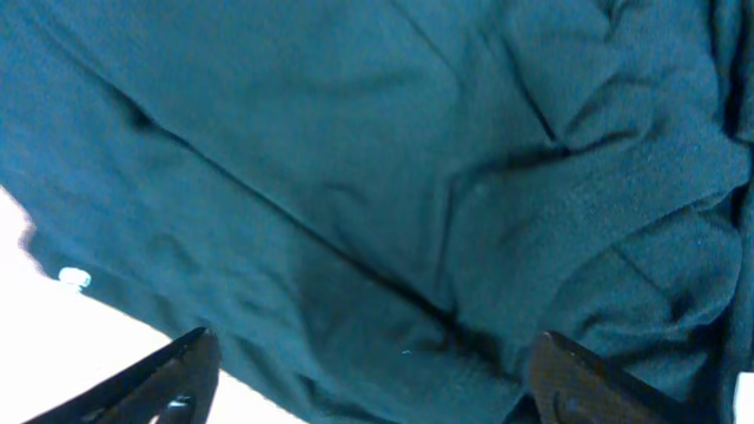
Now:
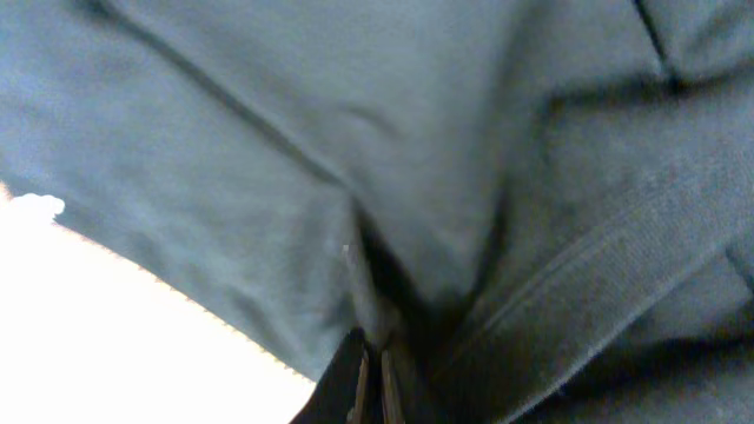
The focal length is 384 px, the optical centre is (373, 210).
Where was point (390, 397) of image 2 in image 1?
on the gripper
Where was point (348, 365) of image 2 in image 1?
on the gripper
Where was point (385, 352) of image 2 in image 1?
on the gripper
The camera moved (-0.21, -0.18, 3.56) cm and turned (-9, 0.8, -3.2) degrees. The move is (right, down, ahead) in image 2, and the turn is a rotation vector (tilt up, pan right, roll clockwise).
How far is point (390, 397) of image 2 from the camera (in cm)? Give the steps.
Same point in image 1: it moves with the camera, so can't triangulate
Depth by eye ≈ 6.2 cm
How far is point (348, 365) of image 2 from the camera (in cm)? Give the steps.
Same point in image 1: it moves with the camera, so can't triangulate
Depth by eye ≈ 7.2 cm
